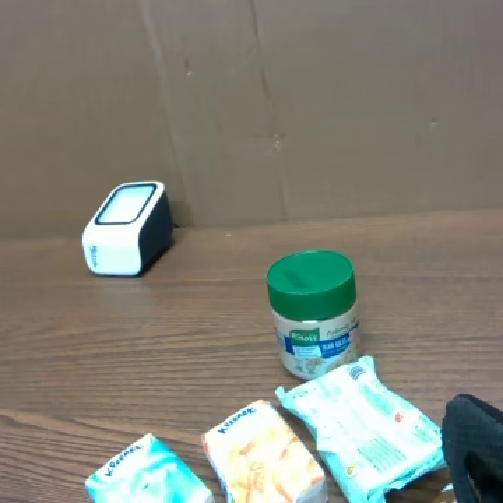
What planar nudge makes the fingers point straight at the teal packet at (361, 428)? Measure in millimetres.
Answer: right: 80 mm and down: 140 mm
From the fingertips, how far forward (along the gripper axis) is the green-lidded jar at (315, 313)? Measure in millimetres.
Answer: approx. 200 mm
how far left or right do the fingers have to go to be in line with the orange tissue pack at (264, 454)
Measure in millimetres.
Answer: right: 22 mm
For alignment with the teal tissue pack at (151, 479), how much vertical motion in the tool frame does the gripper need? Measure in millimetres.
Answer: down: 163 mm
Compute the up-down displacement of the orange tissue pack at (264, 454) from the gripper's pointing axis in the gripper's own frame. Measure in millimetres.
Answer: down: 153 mm
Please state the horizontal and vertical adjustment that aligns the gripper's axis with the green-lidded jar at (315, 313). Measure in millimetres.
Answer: right: 61 mm and down: 102 mm
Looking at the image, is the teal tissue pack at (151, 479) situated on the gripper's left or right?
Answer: left
